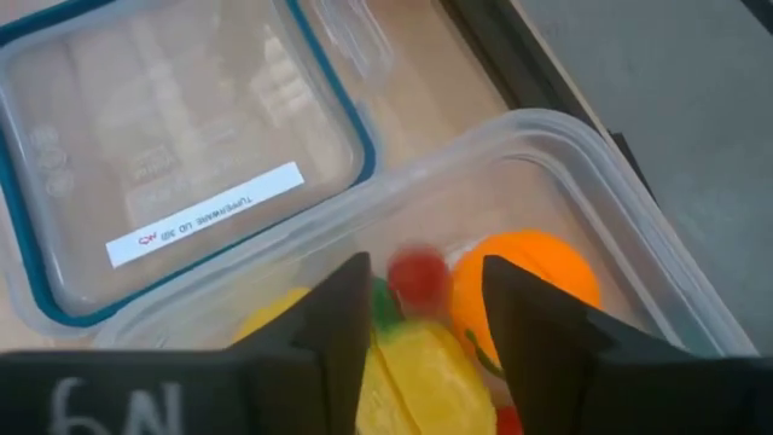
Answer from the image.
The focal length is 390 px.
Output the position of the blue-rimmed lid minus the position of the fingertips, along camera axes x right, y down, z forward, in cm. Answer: [-11.1, -6.2, 8.6]
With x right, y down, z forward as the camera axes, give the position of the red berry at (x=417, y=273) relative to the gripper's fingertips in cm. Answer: [0.3, 0.5, 5.0]
